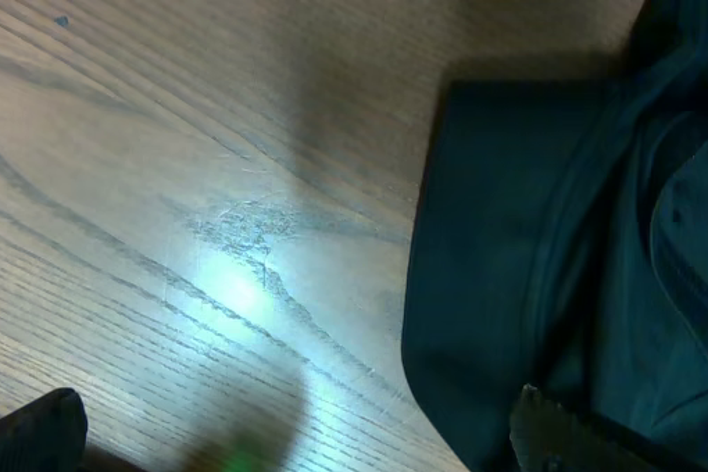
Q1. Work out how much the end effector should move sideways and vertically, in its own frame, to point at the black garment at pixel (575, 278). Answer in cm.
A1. 13.8 cm right, 3.8 cm down

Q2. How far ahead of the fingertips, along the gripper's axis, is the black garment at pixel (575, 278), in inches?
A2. Roughly 4.9 in

